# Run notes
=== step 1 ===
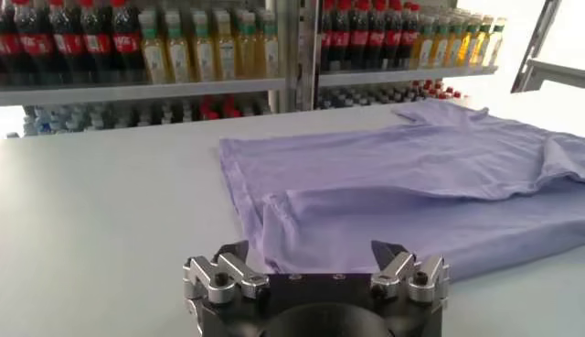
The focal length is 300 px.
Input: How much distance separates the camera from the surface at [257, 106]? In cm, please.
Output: 122.5 cm
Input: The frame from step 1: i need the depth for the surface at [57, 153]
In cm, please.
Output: 39.7 cm
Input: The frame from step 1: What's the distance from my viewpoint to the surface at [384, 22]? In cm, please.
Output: 107.0 cm
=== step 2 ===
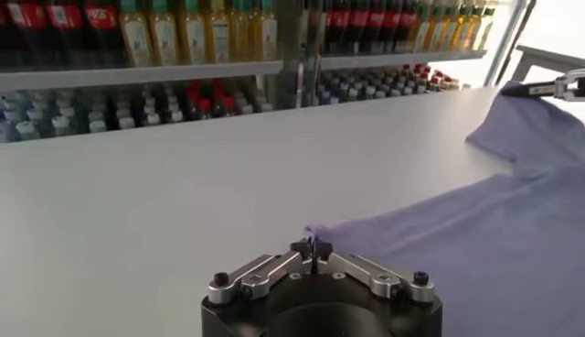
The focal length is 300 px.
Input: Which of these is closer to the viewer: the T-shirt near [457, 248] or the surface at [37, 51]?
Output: the T-shirt near [457, 248]
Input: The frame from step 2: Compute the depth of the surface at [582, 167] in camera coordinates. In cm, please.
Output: 38.3 cm
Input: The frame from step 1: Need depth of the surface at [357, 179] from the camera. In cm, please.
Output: 37.0 cm
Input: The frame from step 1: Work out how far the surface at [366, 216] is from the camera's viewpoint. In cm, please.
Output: 31.0 cm
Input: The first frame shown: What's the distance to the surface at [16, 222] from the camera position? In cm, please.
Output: 28.5 cm
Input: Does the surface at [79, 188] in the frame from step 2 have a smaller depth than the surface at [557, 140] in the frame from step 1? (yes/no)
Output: yes
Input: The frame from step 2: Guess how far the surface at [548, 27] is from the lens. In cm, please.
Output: 235.7 cm
